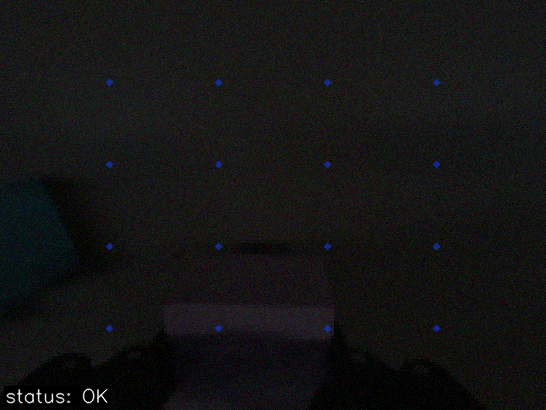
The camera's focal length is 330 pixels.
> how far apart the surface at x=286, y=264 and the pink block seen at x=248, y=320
4.7 centimeters.
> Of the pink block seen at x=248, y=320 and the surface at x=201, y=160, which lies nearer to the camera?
The pink block seen at x=248, y=320.
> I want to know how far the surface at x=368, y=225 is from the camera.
20.3 centimeters.
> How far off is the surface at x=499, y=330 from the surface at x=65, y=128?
30.3 centimeters.
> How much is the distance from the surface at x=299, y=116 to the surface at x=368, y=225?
7.7 centimeters.
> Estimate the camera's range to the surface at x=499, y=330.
21.6 centimeters.
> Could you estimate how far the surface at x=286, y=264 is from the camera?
16.1 centimeters.
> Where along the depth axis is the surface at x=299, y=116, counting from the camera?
19.0 centimeters.
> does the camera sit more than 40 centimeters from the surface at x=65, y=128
No.
